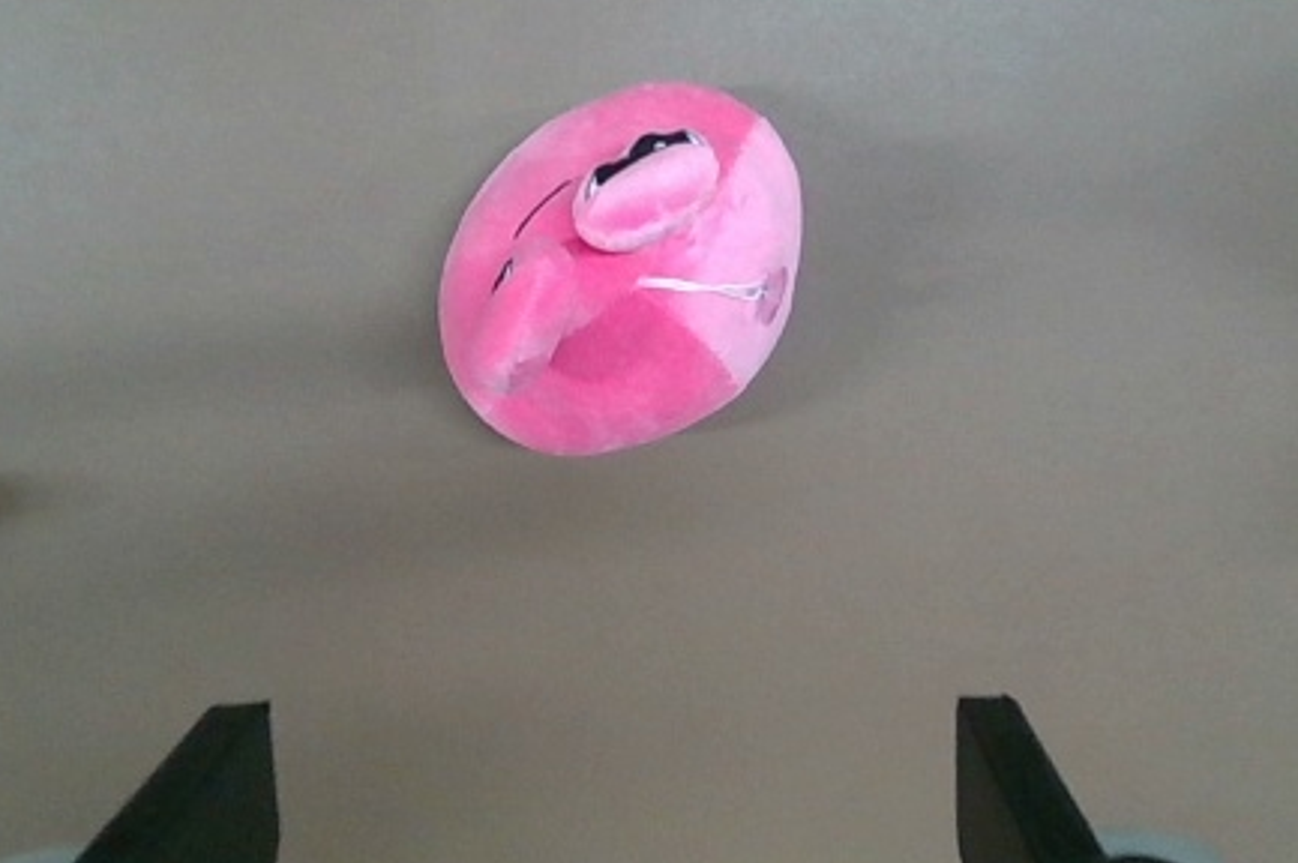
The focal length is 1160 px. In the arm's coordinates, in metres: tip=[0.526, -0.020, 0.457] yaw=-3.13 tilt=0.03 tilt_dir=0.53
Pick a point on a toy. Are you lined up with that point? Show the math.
Toy: at (622, 262)
Going straight down, the gripper lands at: (679, 336)
Error right in the picture ≈ -0.021 m
Error up in the picture ≈ 0.035 m
Picture right, in the arm's axes = (cos(yaw), sin(yaw)) = (cos(-3.13), sin(-3.13)) = (-1.000, -0.012)
Picture up, in the arm's axes = (-sin(yaw), cos(yaw)) = (0.012, -1.000)
Move = error right * picture right + error up * picture up = -0.021 * (-1.000, -0.012) + 0.035 * (0.012, -1.000) = (0.021, -0.035) m
Target = tip + move = (0.526, -0.020) + (0.021, -0.035) = (0.547, -0.055) m
Length of the move = sqrt(0.021^2 + (-0.035)^2) = 0.041 m
Lined up (within 0.02 m)? 0.041 >= 0.02, so no
